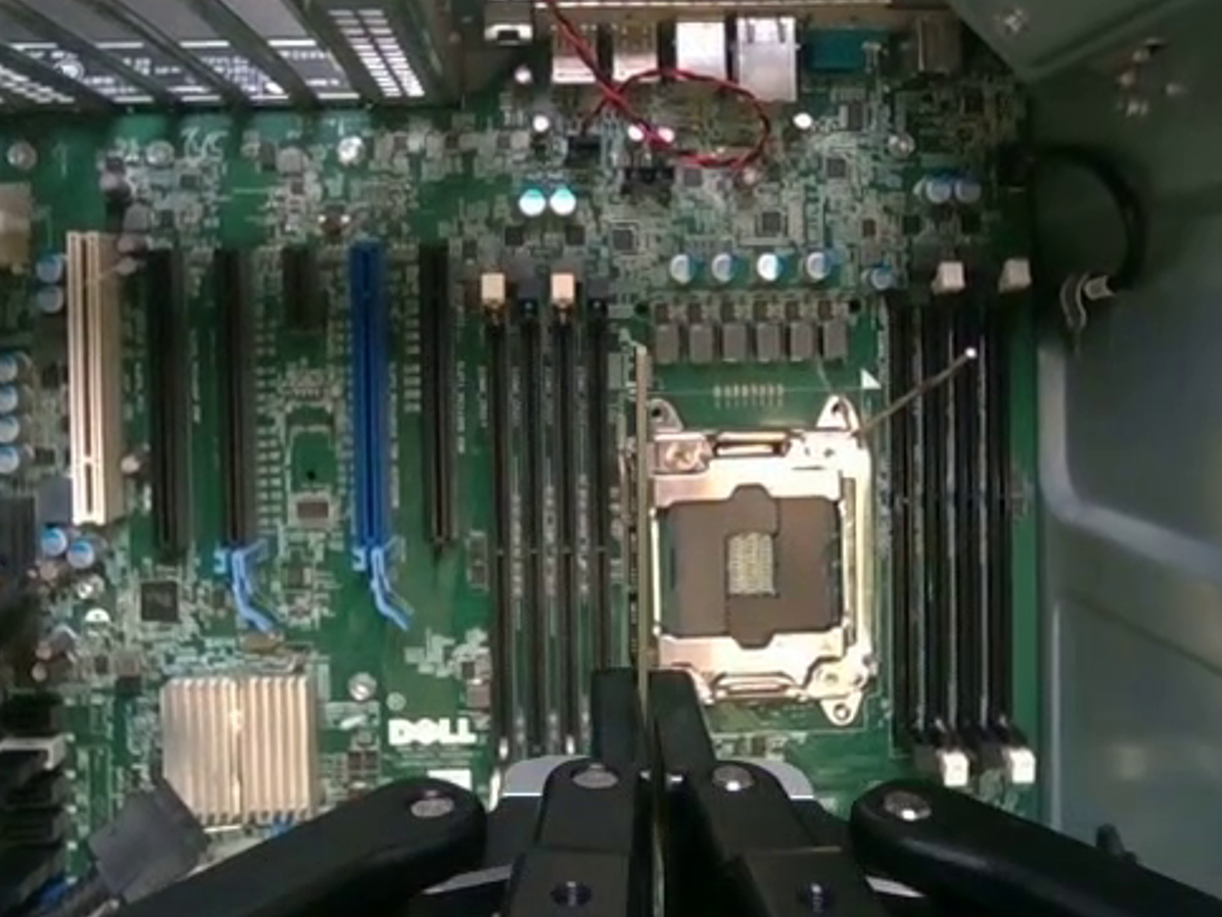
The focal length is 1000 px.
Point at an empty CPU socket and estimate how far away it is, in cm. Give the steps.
Location: (751, 569)
Opposite edges: (759, 429), (765, 700)
Span in the image = sqrt((765 - 759)^2 + (700 - 429)^2) = 271 px
Physical span ≈ 8.4 cm
Depth = focal length * physical span / span in the image = 1000 * 8.4 / 271 = 31.0 cm
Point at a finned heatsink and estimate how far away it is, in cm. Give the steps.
Location: (241, 743)
Opposite edges: (236, 672), (241, 824)
Span in the image = sqrt((241 - 236)^2 + (824 - 672)^2) = 152 px
Physical span ≈ 4.7 cm
Depth = focal length * physical span / span in the image = 1000 * 4.7 / 152 = 30.9 cm
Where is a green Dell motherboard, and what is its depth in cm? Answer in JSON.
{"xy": [316, 190], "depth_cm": 30.8}
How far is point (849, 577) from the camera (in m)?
0.310
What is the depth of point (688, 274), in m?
0.303
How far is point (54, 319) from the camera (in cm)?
30.3
